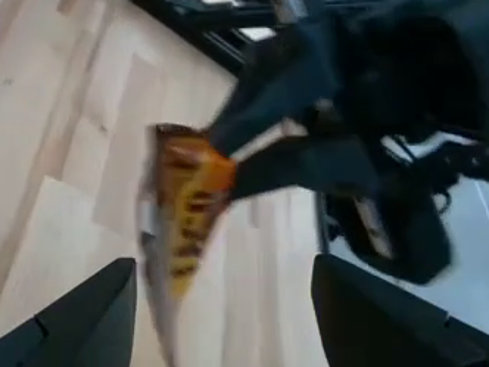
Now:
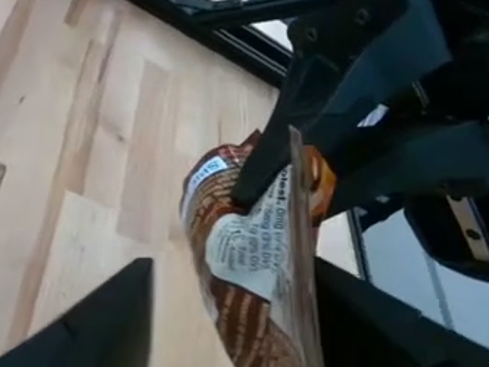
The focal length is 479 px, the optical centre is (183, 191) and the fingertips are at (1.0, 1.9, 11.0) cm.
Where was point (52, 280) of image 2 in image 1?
[25, 262]
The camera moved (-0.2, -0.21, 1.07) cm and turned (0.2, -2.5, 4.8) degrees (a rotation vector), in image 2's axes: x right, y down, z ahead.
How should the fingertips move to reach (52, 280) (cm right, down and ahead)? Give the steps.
In image 1: (25, 262)
Lens distortion: small
With the camera's turn undone = (25, 262) rotated by (-0.2, 2.5, -4.8) degrees = (54, 275)
Parallax in y = 275 - 280 = -5 px, too small to triangulate
Depth ≈ 30.7 cm
Right of the camera = (x - centre x) × depth / focal length = (52 - 183) × 30.7 / 479 = -8.4 cm
Down from the camera = (y - centre y) × depth / focal length = (280 - 191) × 30.7 / 479 = 5.7 cm
From the fingertips = (right, down, depth) - fingertips = (-8.4, 5.7, 30.7) - (1.0, 1.9, 11.0) = (-9.4, 3.8, 19.7) cm
Is that point where the fingertips would close? no
